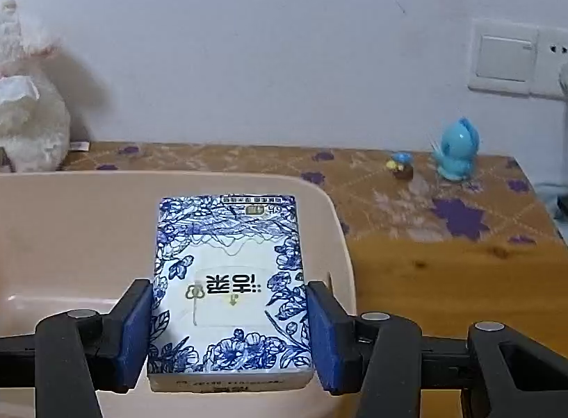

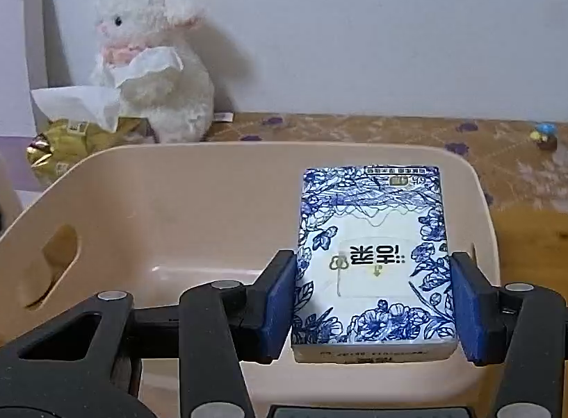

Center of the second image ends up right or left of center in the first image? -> Left.
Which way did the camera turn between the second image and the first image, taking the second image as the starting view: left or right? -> Right.
